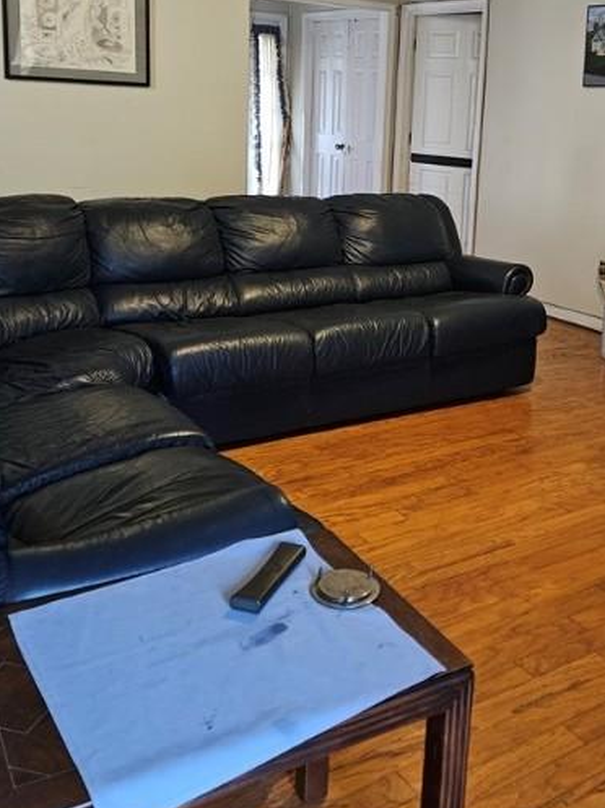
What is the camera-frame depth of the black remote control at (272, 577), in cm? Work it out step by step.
Edge pixels: (300, 543), (237, 612)
Actual size parallel to the image plane ≈ 15.3 cm
Size in pixels = √((300 − 237)² + (612 − 543)²) = 93 px
Focal length ≈ 870 px
Distance = focal length × actual size / size in pixels = 870 × 15.3 / 93 = 143.1 cm
